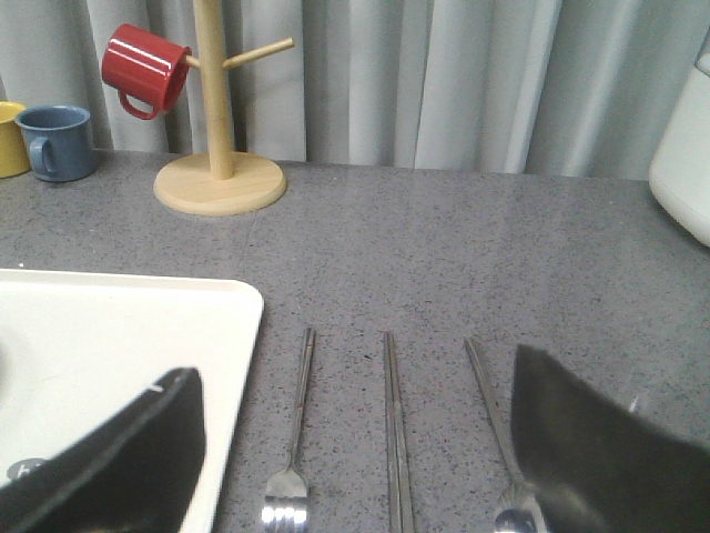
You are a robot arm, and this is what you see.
Depth-wise, along the approach, the fork at (x=284, y=511) lies in front of the fingers by 5.8 inches.
Lining my fingers up with the fork at (x=284, y=511) takes a sideways move of 1.7 inches left.
